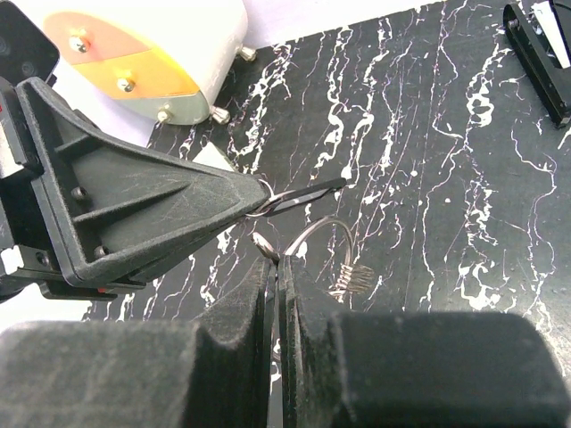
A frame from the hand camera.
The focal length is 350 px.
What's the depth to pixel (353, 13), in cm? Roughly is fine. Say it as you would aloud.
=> fifty-one centimetres
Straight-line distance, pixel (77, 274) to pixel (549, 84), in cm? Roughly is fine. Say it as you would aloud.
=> forty-one centimetres
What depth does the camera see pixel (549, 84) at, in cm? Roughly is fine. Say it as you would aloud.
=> thirty-three centimetres
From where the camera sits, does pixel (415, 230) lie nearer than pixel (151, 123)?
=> yep
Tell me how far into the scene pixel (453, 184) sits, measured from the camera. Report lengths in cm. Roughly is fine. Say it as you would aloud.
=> thirty-six centimetres
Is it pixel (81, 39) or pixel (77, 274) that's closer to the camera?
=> pixel (77, 274)
